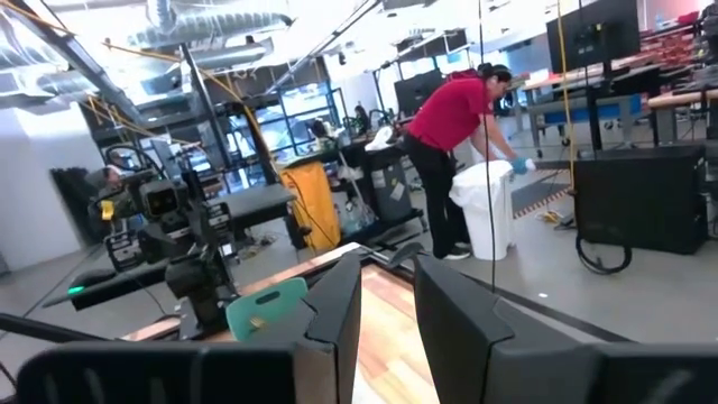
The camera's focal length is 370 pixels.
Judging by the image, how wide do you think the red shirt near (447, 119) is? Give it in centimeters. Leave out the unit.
34.9
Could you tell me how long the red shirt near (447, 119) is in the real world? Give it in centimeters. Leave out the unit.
50.0
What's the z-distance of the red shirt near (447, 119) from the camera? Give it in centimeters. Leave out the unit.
224.1
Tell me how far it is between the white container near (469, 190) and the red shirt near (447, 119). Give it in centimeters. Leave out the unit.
46.1
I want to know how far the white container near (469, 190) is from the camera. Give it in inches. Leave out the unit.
89.9
